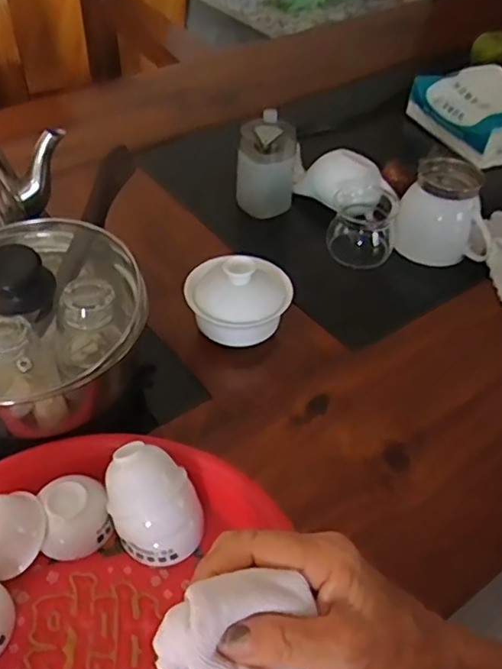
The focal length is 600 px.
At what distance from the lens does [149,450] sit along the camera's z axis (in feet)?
1.215

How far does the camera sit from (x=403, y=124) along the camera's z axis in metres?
0.826

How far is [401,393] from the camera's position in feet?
1.551

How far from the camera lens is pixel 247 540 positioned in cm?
27.5

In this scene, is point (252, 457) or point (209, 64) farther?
point (209, 64)

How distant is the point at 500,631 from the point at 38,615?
1080mm

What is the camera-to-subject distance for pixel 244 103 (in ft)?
2.889

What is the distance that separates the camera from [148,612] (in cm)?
34.6

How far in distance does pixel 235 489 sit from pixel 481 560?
0.167 m

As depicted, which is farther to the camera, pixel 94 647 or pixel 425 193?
pixel 425 193

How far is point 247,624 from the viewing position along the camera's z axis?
0.254m

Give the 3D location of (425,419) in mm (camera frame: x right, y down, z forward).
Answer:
(130, 64, 455)

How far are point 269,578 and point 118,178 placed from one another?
0.316 m

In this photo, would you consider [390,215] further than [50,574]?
Yes

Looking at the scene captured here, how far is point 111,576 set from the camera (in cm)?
36.0

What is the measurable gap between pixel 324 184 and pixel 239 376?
9.42 inches

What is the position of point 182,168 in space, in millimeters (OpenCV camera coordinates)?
(-79, -190, 700)

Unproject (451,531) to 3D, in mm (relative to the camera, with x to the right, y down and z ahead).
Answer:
(133, 131, 401)

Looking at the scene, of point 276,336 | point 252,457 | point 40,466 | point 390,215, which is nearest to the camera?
point 40,466

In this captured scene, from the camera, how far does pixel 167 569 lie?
0.364 meters

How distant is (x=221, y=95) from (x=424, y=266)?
449 mm

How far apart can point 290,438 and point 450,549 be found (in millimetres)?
130

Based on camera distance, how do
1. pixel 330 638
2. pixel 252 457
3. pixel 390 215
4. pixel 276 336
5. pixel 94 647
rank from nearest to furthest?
1. pixel 330 638
2. pixel 94 647
3. pixel 252 457
4. pixel 276 336
5. pixel 390 215
